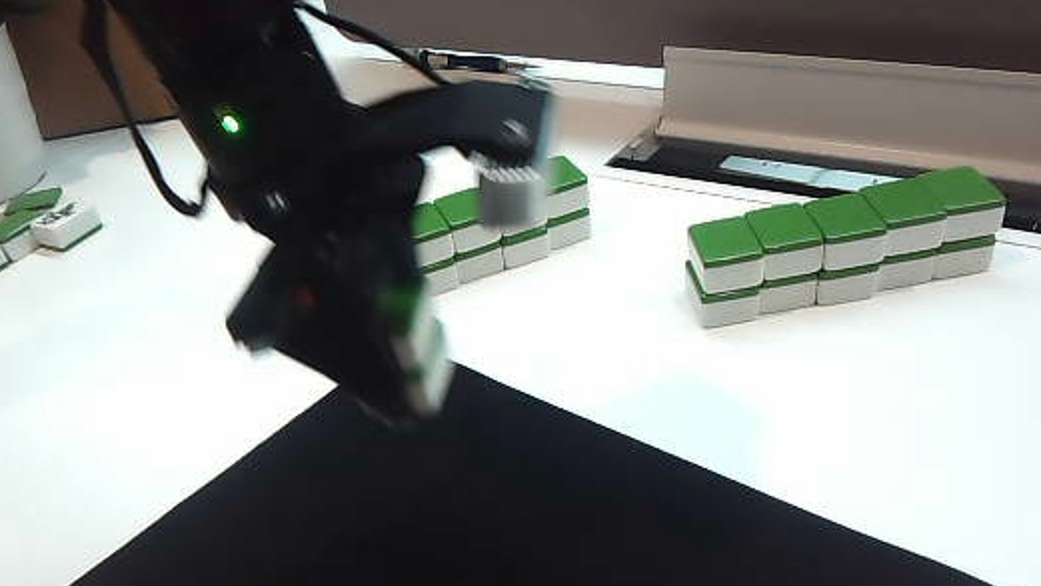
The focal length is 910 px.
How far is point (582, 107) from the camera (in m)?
0.794
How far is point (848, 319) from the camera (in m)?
0.511
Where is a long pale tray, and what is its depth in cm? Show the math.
Location: (888, 111)
Edges: (881, 162), (889, 63)
Size in the image = √((889 − 881)² + (162 − 63)²) = 99 px
Physical size ≈ 6.6 cm
Depth = focal length × physical size ÷ size in the image = 910 × 6.6 ÷ 99 = 60.7 cm
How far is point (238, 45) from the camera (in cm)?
30.9
